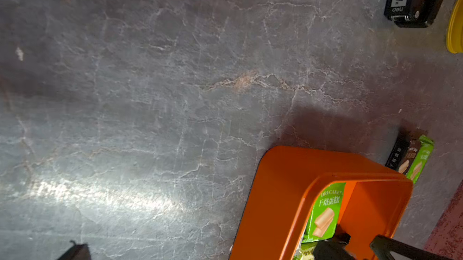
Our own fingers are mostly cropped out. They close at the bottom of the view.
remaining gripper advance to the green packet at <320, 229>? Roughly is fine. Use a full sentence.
Counting only the direction the gripper points, the green packet at <320, 229> is ahead of the jaw tips by 11 centimeters.
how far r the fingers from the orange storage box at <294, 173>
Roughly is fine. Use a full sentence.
The orange storage box sits 13 centimeters from the gripper's fingertips.
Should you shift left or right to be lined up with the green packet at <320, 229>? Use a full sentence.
In this image, the green packet at <320, 229> sits on the gripper's right.
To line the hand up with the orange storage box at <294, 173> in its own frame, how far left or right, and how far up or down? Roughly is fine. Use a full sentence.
The alignment correction needed for the orange storage box at <294, 173> in the gripper's frame is 7 centimeters right and 4 centimeters down.
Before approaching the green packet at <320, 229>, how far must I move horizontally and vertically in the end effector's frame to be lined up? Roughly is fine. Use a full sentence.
To line the gripper up with the green packet at <320, 229> in its own frame, it should move 12 centimeters right and 12 centimeters down.
